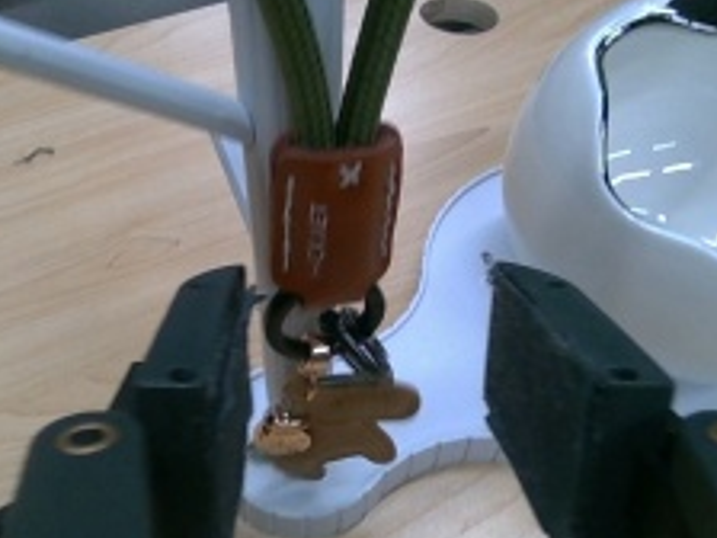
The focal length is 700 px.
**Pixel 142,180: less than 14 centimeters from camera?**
No.

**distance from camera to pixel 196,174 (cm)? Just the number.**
32.7

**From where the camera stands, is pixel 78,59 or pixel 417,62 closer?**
pixel 78,59

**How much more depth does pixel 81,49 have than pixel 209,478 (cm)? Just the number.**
3.4

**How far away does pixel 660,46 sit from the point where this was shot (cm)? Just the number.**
26.6

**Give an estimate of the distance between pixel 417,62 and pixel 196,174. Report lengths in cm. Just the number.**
15.3

